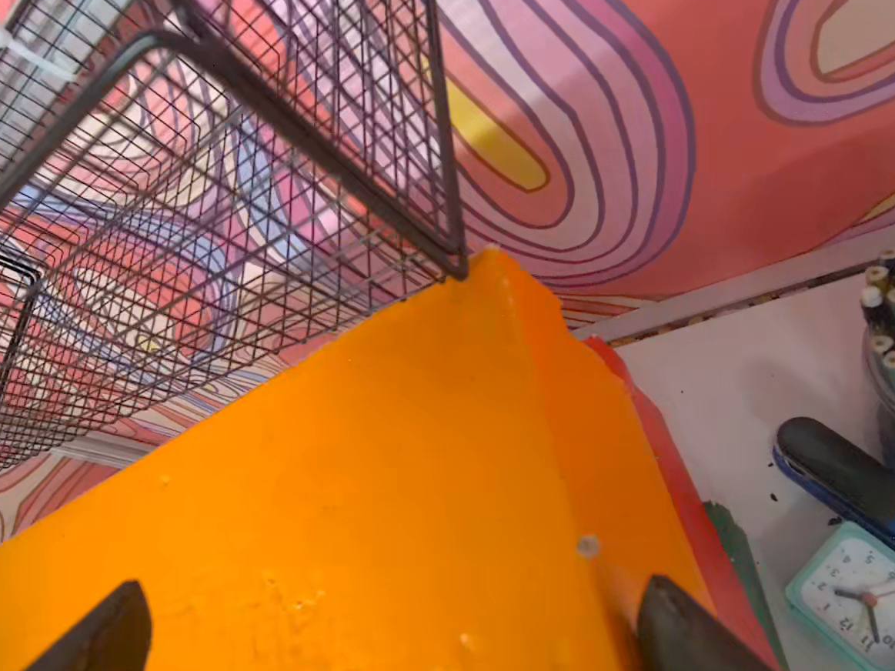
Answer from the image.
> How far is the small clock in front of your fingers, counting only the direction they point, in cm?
roughly 13.4 centimetres
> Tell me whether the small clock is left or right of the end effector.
right
